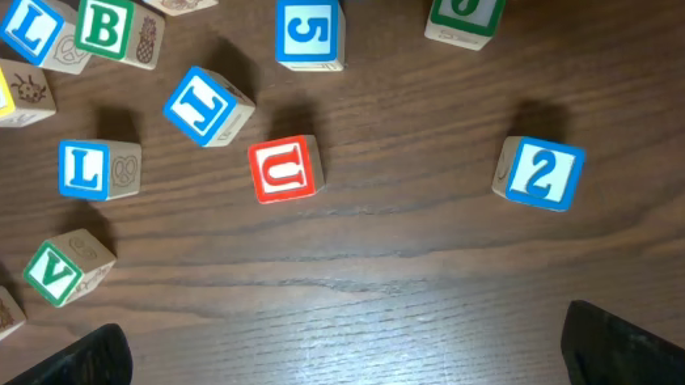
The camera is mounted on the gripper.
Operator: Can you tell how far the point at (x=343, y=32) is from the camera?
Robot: 214 millimetres.
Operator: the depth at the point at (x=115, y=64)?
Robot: 246 millimetres.
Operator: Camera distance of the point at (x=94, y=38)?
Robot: 214 millimetres.
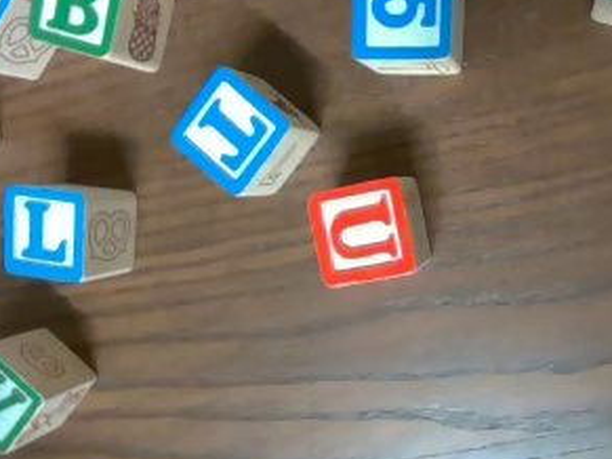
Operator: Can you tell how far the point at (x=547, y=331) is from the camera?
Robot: 224 millimetres.
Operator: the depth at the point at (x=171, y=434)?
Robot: 276 millimetres.
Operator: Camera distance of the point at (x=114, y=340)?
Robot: 280 millimetres.
